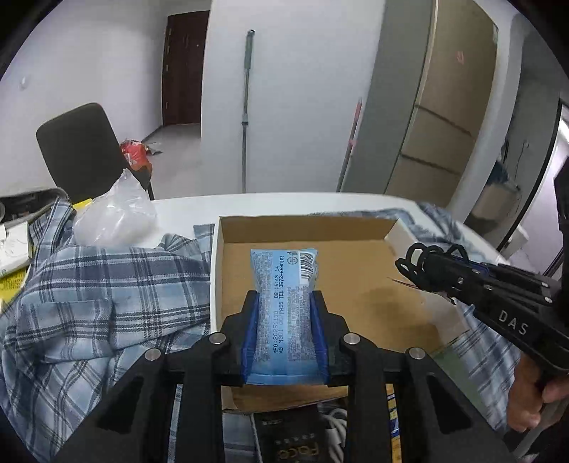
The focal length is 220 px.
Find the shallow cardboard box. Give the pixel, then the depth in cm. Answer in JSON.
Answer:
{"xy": [356, 281], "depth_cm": 23.8}

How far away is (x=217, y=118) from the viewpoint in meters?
1.040

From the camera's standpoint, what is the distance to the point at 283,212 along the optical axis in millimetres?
330

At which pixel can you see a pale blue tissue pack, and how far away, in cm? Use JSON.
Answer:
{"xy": [283, 285], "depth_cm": 11.4}

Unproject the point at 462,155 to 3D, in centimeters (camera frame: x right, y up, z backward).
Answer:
(97.3, 46.0, -82.5)

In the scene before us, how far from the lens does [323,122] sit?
114.5 centimetres

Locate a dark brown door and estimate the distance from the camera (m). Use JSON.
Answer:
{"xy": [183, 68], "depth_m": 2.421}

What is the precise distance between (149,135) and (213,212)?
345.3 centimetres

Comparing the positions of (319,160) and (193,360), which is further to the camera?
(319,160)

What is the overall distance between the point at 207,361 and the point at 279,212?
0.917 feet

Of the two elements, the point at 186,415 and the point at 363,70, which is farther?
the point at 363,70

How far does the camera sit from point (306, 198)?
0.369 m

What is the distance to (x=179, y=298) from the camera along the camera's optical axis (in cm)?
17.8

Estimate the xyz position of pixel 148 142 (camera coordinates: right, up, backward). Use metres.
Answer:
(-1.945, 1.391, -2.459)

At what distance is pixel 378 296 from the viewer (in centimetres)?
22.6

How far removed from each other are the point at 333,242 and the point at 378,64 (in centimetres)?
124.8

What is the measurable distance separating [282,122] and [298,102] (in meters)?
0.154

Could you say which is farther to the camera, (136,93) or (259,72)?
(136,93)

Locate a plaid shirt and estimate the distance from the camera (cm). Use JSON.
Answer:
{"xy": [100, 296], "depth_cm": 13.3}

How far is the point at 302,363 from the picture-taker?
0.089m

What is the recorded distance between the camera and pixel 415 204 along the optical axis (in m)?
0.441
